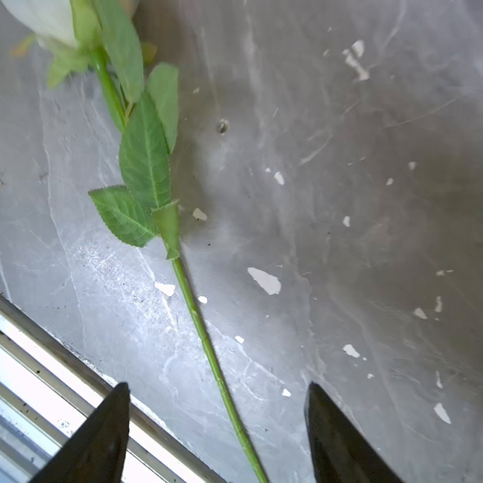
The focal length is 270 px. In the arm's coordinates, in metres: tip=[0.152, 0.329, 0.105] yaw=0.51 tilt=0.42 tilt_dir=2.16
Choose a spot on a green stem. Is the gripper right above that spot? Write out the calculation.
Green stem: pixel (241, 433)
Going straight down, the gripper lands at: (220, 312)
Gap right in the image ≈ 0.016 m
Gap up in the image ≈ -0.082 m
Image right, in the arm's axes = (cos(yaw), sin(yaw)) = (cos(0.51), sin(0.51)) = (0.873, 0.488)
Image up, in the arm's axes = (-sin(yaw), cos(yaw)) = (-0.488, 0.873)
Move = gap right × image right + gap up × image up = 0.016 × (0.873, 0.488) + (-0.082) × (-0.488, 0.873) = (0.054, -0.064) m
New position = tip + move = (0.152, 0.329) + (0.054, -0.064) = (0.206, 0.265) m
Distance to move = √(0.054² + (-0.064)²) = 0.084 m
Lined up (within 0.02 m)? 0.084 ≥ 0.02, so no
